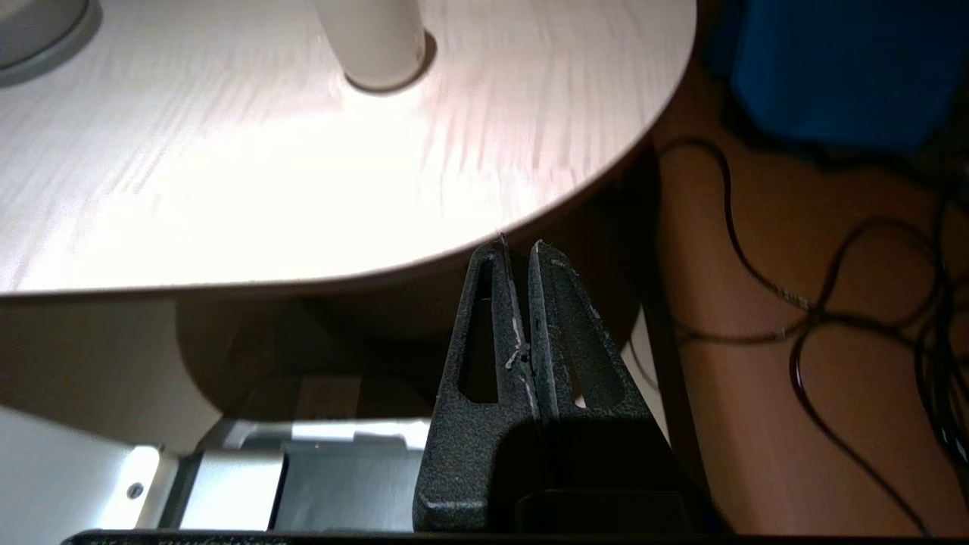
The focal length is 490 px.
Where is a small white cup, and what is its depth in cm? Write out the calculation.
Position in the image: (372, 27)
Endpoints: (331, 45), (425, 45)
Size in pixels = 425 - 331 = 94 px
True size ≈ 7.1 cm
Depth = focal length * true size / size in pixels = 490 * 7.1 / 94 = 37.0 cm
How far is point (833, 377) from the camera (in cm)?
54.5
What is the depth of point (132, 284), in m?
0.320
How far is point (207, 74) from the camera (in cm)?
42.1
